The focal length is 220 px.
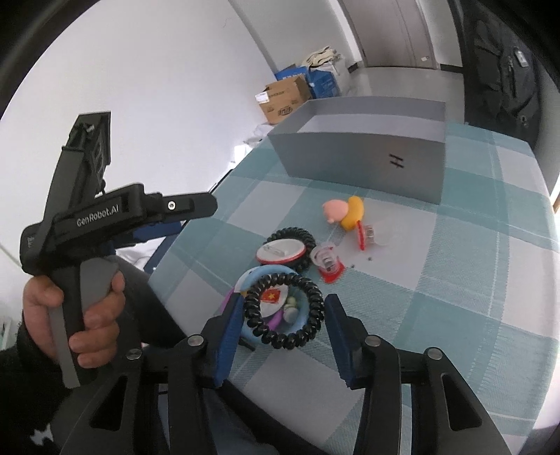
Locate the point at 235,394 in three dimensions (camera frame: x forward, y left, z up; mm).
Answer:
(128, 37, -112)

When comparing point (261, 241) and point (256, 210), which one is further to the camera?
point (256, 210)

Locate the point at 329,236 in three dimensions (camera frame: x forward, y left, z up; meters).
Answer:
(0.181, -0.037, 0.006)

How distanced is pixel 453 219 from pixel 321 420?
0.18 m

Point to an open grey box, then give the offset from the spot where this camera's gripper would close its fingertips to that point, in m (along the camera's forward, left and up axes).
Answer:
(363, 158), offset (0.037, -0.066, 0.109)

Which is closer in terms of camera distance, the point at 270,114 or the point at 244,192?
the point at 244,192

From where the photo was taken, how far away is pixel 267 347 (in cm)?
14.4

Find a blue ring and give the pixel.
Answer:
(300, 324)

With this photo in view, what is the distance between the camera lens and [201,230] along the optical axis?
0.27 metres

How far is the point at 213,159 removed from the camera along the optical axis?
3.350ft

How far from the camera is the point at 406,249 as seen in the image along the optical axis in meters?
0.14

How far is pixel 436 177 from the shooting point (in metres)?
0.13

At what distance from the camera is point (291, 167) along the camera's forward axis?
0.784ft

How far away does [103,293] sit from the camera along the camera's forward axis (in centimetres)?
11.7

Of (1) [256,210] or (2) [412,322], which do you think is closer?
(2) [412,322]

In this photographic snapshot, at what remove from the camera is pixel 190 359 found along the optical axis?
6.2 centimetres

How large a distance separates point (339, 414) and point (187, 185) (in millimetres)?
1093

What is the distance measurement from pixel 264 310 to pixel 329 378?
6.5 centimetres

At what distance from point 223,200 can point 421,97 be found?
151.8 centimetres

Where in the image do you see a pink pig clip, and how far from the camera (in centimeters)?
[335,208], 16.7 centimeters

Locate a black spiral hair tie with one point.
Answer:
(283,310)
